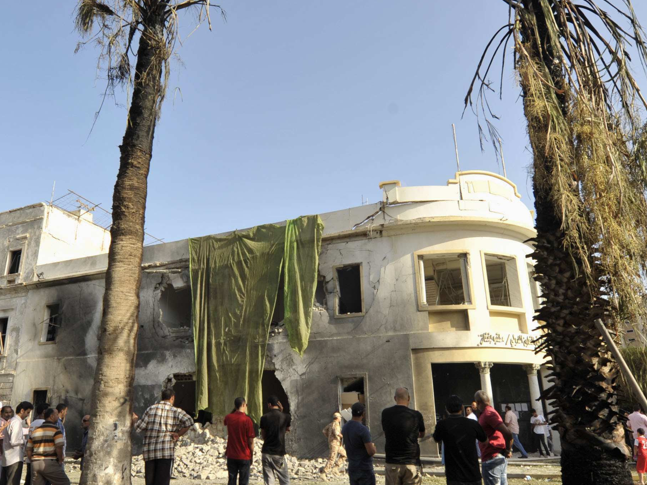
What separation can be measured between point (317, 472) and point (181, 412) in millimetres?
9265

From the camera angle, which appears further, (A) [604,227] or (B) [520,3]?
(B) [520,3]

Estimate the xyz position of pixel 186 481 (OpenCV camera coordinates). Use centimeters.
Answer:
(-374, 654, 1537)

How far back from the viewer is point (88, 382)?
23.6 m

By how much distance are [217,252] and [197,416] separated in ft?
20.6

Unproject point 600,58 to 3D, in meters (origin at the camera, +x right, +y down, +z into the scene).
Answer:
(3.16, -2.10, 6.93)

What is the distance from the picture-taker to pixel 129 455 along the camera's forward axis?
776 cm

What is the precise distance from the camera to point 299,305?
20.2 m

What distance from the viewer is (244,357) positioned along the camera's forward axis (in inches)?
804

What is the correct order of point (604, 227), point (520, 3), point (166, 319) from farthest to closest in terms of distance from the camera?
point (166, 319) → point (520, 3) → point (604, 227)

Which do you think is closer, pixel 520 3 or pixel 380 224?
pixel 520 3

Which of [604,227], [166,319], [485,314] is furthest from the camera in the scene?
[166,319]

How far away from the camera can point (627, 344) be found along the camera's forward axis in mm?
6491

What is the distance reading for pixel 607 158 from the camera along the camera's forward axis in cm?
609

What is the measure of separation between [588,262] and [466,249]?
1444 cm

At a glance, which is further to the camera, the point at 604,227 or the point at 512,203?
the point at 512,203

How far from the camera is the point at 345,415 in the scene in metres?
19.9

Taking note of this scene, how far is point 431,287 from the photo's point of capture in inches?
934

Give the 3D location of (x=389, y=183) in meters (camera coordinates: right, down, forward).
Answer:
(2.33, -2.09, 21.18)

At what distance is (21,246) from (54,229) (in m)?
1.78

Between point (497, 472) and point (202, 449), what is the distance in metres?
13.6

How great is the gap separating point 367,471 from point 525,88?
483cm

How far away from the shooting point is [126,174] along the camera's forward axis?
8.82 m
